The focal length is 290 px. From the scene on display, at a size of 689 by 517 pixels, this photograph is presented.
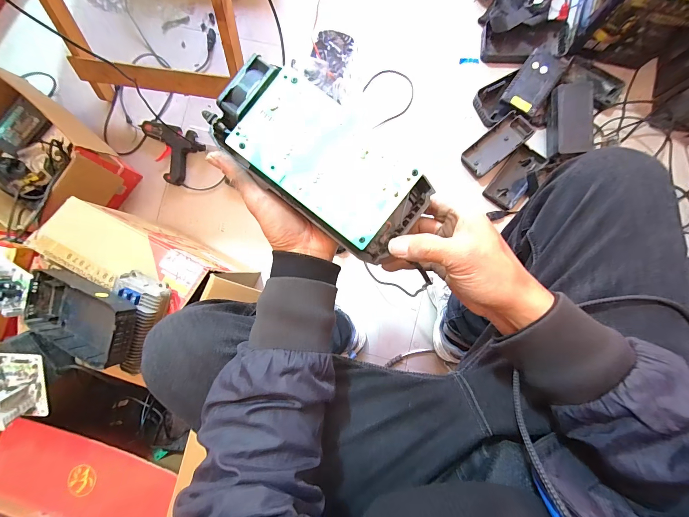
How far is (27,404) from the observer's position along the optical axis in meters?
0.468

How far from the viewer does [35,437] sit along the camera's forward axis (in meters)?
0.568

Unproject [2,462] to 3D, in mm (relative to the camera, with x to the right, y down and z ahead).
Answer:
(-661, 395, 562)

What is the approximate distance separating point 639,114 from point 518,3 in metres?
0.421

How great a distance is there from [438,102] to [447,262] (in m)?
0.723

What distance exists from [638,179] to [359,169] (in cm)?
30.6

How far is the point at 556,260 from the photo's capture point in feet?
1.137

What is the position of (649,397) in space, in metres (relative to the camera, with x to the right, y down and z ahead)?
(0.220, 0.100, 0.210)

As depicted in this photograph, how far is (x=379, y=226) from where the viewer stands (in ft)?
0.845

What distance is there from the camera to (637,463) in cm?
21.8

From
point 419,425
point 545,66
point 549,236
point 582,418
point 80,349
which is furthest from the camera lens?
point 545,66

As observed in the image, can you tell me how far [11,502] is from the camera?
0.547 meters

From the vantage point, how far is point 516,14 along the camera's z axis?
76.1 cm

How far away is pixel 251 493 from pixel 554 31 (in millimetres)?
1138

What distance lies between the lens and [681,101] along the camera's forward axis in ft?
2.227

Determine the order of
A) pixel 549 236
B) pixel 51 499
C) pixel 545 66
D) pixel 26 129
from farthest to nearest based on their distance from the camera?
pixel 26 129 → pixel 545 66 → pixel 51 499 → pixel 549 236

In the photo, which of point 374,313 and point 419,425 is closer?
point 419,425

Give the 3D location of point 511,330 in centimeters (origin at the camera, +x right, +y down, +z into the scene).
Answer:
(15.4, 6.6, 26.7)

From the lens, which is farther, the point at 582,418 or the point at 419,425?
the point at 419,425

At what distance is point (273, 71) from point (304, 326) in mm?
237

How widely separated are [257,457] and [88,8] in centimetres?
131.8

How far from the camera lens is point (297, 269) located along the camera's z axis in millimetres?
313

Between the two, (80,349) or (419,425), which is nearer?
(419,425)
